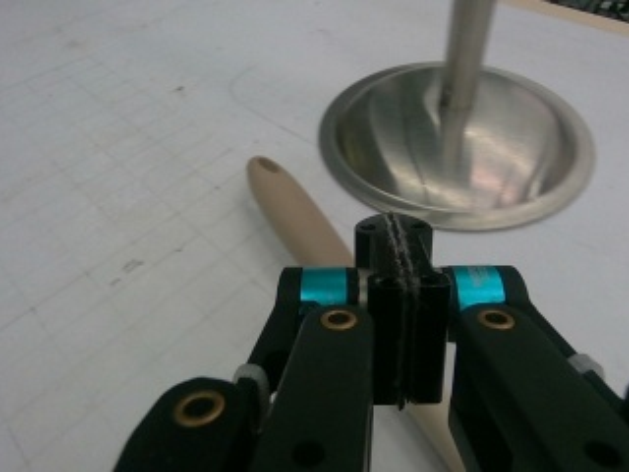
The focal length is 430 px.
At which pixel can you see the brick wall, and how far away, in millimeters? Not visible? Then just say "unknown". unknown
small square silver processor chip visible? No.
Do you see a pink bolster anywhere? No.
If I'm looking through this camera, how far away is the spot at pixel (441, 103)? 229 mm.
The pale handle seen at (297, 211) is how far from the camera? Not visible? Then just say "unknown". 186 mm.
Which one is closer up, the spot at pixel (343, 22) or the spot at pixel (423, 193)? The spot at pixel (423, 193).
